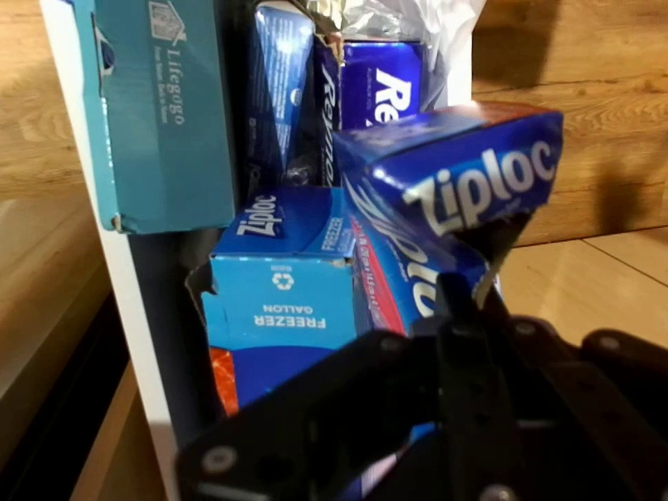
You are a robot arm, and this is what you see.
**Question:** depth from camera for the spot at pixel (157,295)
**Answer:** Somewhere near 38.7 centimetres.

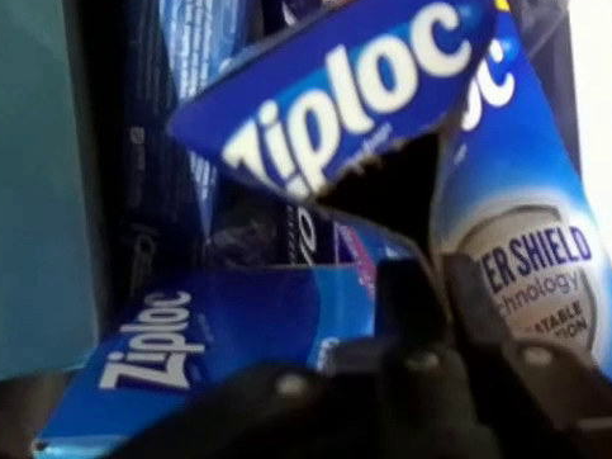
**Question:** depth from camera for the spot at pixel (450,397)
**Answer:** Somewhere near 11.8 centimetres.

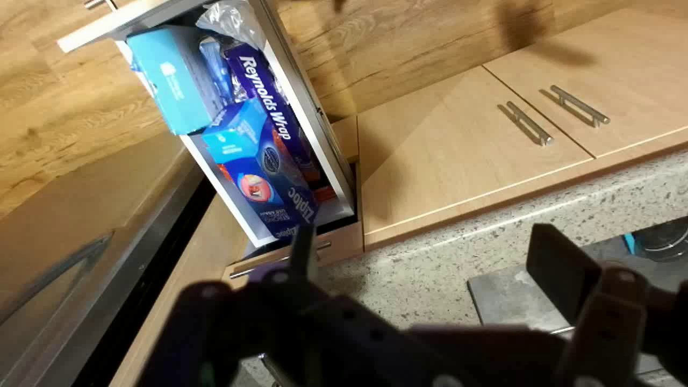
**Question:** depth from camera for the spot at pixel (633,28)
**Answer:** Somewhere near 100.2 centimetres.

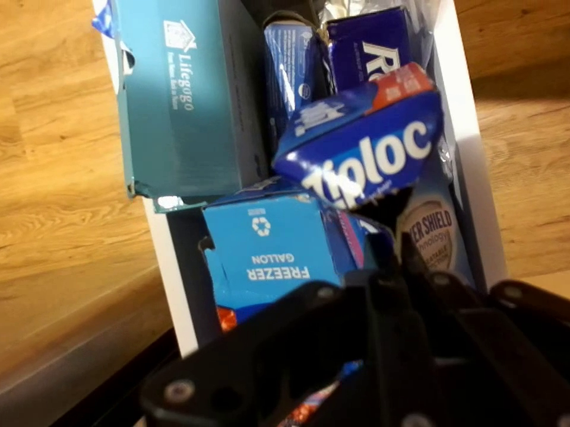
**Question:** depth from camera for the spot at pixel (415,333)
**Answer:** Somewhere near 9.5 centimetres.

